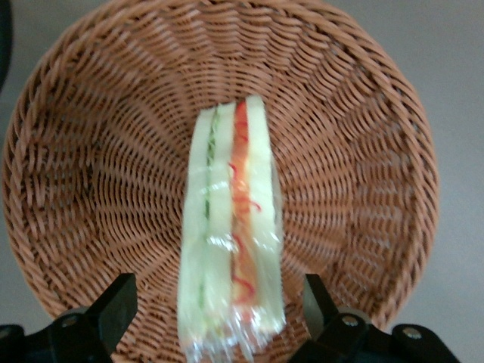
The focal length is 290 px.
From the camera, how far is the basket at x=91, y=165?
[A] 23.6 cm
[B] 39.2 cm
A
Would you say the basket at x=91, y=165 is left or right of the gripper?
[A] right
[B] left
B
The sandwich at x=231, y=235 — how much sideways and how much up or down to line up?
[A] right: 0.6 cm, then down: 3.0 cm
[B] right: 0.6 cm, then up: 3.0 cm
B
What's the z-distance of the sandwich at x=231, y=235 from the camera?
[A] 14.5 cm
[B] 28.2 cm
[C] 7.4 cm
A
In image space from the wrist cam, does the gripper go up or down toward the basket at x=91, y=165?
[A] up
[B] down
A
